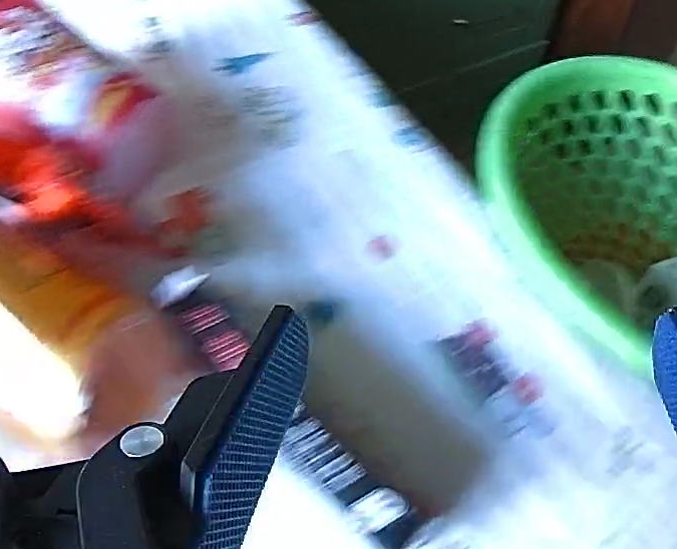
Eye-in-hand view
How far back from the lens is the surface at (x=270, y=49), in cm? 35 cm
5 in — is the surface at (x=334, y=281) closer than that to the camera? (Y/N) N
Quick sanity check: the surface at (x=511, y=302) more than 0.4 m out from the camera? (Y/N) N
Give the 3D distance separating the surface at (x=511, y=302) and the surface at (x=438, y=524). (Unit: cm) 10 cm
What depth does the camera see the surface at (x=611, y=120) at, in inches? 16 in
